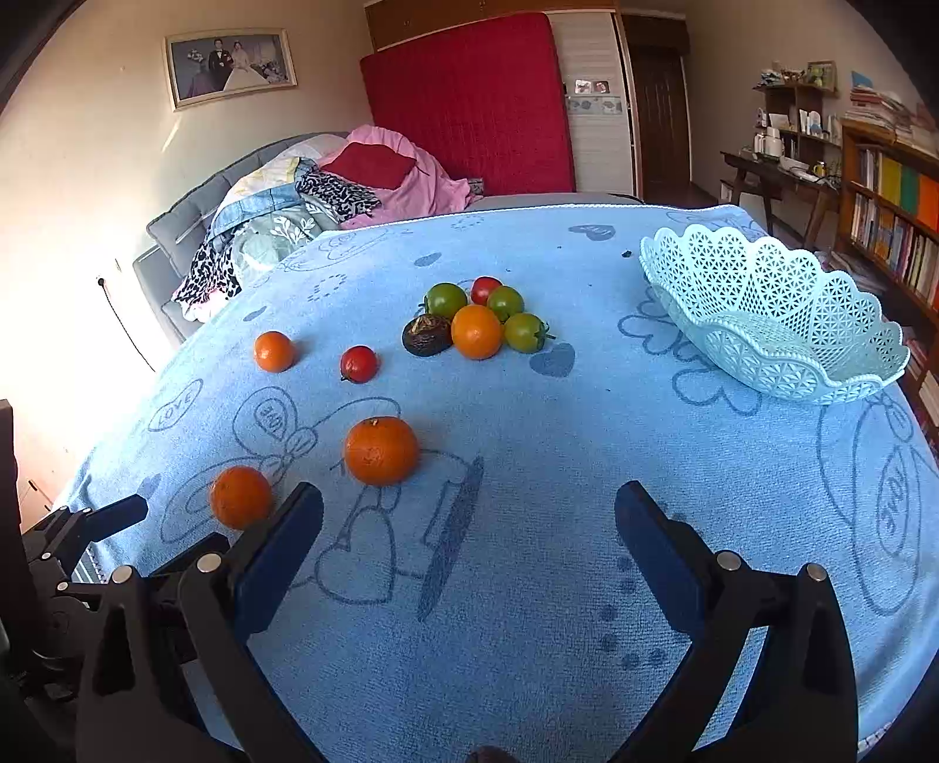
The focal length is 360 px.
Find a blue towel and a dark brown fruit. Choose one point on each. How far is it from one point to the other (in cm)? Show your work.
Blue towel: pixel (461, 607), depth ≈ 13.0 cm
Dark brown fruit: pixel (425, 337), depth ≈ 25.9 cm
Offset across the image ≈ 13.0 cm
Depth offset = 25.9 - 13.0 = 12.9 cm
Straight-line distance = √(offset across the image² + depth offset²) = √(13.0² + 12.9²) = 18.3 cm
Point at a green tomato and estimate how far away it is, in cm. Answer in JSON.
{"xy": [503, 300], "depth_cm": 27.0}
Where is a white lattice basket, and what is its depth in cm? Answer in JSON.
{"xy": [770, 300], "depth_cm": 22.1}
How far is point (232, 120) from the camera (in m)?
1.426
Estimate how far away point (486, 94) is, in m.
2.297
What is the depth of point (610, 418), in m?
0.192
